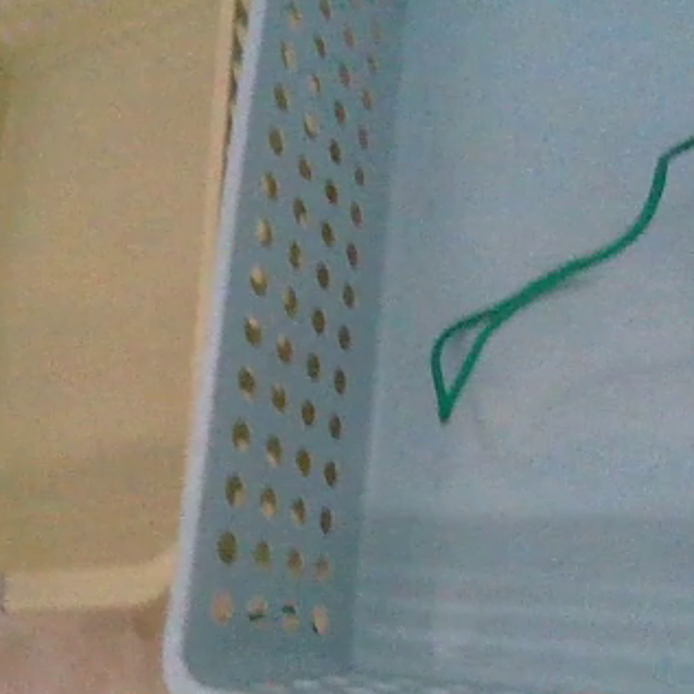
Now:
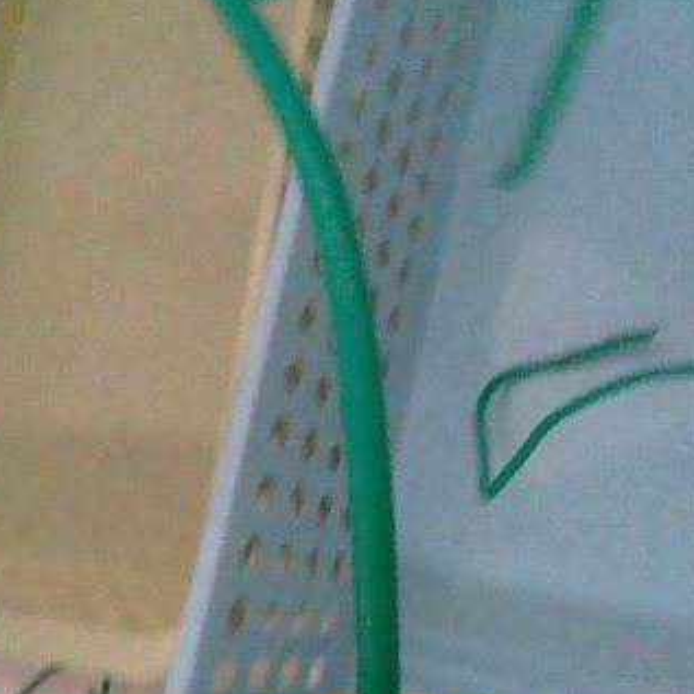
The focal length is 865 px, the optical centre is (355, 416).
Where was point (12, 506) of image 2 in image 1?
[30, 534]
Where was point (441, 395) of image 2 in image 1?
[397, 354]
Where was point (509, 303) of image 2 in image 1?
[446, 264]
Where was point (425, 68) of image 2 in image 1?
[340, 74]
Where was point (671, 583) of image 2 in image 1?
[622, 474]
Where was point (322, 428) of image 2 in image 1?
[285, 377]
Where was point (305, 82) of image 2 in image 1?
[230, 85]
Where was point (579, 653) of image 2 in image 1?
[551, 554]
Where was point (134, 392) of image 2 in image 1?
[130, 411]
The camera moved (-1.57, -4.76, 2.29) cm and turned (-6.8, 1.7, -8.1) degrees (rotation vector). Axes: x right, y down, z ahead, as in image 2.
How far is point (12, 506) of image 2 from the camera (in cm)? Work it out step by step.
Match in image 1: (30, 534)
Lens distortion: small
Corrected for the turn = (30, 534) rotated by (6.8, -1.7, 8.1) degrees = (-4, 383)
Disparity in y = 383 - 506 = -123 px
Pixels from centre = 383 - 416 = -33 px
Depth = (focal length · move down - pixels from centre · move ahead) / disparity = (865 · (-4.76) - (-33) · 2.29) / (-123) = (-4117.4 - (-75.57)) / (-123) = -4041.83 / (-123) = 32.9 cm
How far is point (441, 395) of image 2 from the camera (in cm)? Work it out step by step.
Match in image 1: (397, 354)
Lens distortion: small
Corrected for the turn = (397, 354) rotated by (6.8, -1.7, 8.1) degrees = (388, 255)
Disparity in y = 255 - 395 = -140 px
Pixels from centre = 255 - 416 = -161 px
Depth = (focal length · move down - pixels from centre · move ahead) / disparity = (865 · (-4.76) - (-161) · 2.29) / (-140) = (-4117.4 - (-368.69)) / (-140) = -3748.71 / (-140) = 26.8 cm
